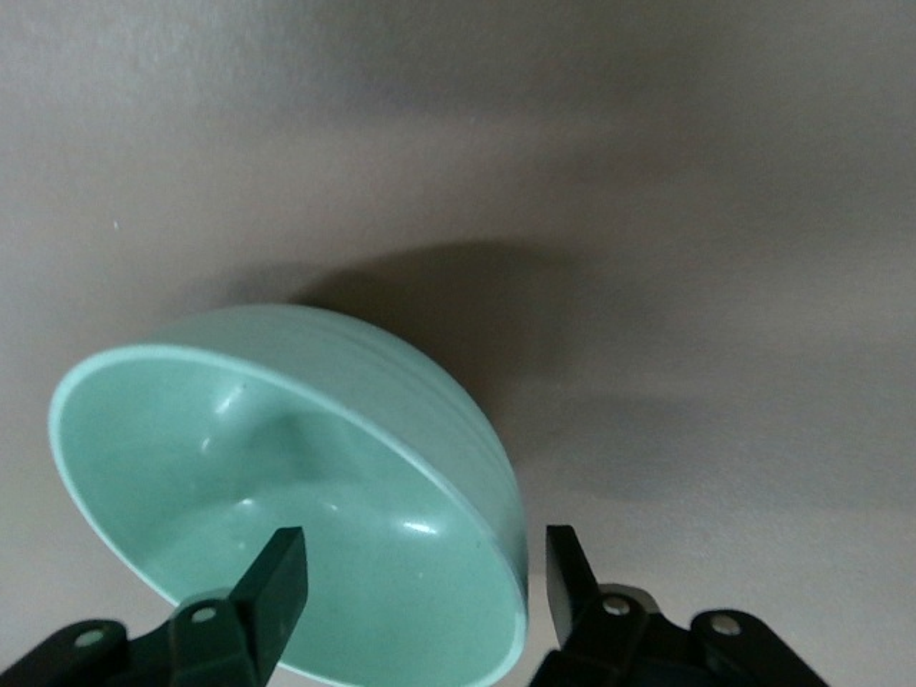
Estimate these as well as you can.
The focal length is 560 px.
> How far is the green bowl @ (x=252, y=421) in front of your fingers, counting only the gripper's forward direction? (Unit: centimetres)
3.0 cm.
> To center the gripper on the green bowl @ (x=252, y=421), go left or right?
Left.
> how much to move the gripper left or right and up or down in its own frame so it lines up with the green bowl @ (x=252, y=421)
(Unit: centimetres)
Left by 6.0 cm, up by 3.1 cm.
